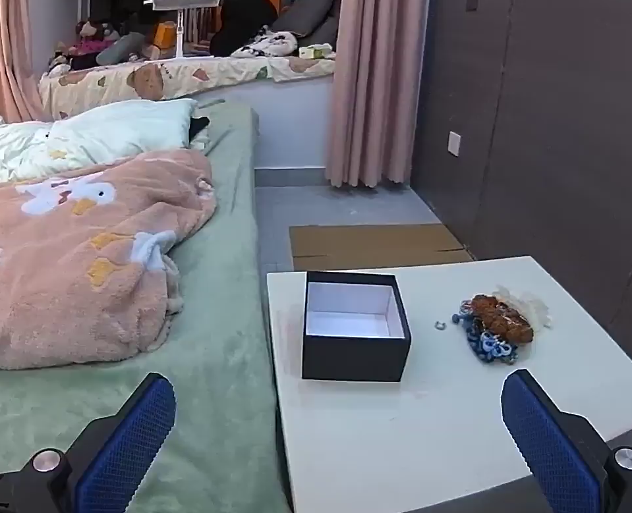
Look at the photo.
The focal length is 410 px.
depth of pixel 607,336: 44.8 cm
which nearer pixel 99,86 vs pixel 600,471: Pixel 600,471
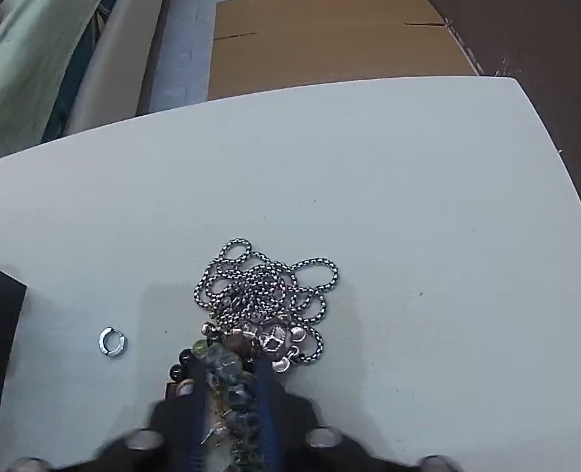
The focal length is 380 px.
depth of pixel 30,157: 21.1 cm
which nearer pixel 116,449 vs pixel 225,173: Pixel 116,449
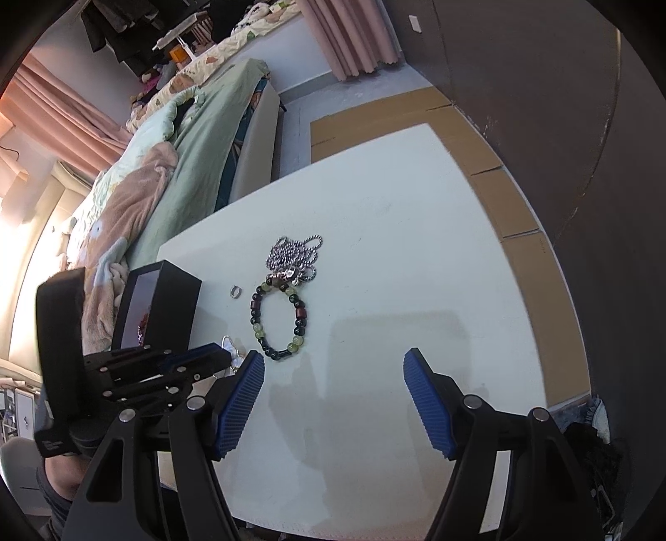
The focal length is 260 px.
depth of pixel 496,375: 12.9 cm
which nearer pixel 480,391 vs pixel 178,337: Pixel 480,391
